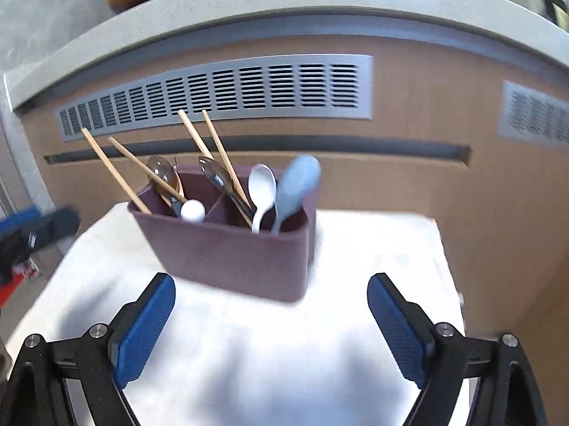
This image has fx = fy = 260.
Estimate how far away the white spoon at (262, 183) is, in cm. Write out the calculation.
True size ≈ 5.4 cm
Edge pixels: (262, 164), (262, 218)
Size in pixels = 218 - 164 = 54 px
Depth = focal length × true size / size in pixels = 260 × 5.4 / 54 = 26.0 cm
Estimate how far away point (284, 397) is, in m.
0.164
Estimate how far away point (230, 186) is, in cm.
26.0
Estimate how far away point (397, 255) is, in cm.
27.1
